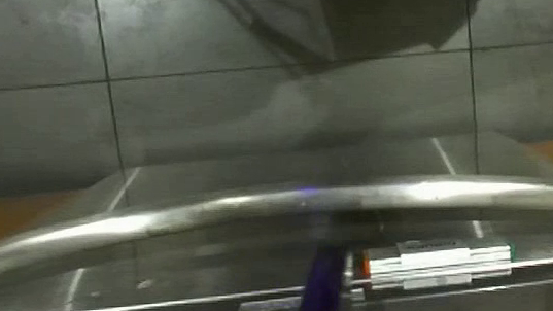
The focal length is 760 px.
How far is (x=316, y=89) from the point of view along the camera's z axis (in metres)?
1.362

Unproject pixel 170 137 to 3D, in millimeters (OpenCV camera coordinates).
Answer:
(-181, -30, 1393)

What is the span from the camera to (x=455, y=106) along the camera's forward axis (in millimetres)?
1345

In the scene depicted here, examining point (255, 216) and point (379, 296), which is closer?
point (379, 296)

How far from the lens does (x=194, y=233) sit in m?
0.557

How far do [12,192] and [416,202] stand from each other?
103.3 centimetres

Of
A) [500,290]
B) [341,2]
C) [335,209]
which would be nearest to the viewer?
[500,290]

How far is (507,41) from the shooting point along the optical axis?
1.315m

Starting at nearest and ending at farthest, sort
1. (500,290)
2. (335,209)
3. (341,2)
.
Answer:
1. (500,290)
2. (335,209)
3. (341,2)

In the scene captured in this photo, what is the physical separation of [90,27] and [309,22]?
36.4cm

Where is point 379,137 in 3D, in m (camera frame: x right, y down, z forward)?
(0.187, -0.033, 1.370)

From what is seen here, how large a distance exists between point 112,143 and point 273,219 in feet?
2.901

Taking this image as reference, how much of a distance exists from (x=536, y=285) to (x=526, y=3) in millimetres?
965

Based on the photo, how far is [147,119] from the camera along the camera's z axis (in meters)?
1.387

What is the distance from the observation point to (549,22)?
1301 millimetres

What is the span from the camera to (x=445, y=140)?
1.313 metres

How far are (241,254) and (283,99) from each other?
83.6 centimetres

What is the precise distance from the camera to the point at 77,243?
1.847 ft

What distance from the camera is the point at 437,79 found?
4.394 feet

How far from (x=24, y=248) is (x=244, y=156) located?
0.841 metres

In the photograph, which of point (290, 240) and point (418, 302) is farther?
point (290, 240)

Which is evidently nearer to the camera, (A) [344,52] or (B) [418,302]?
(B) [418,302]

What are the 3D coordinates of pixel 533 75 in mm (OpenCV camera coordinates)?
(463, -147, 1321)
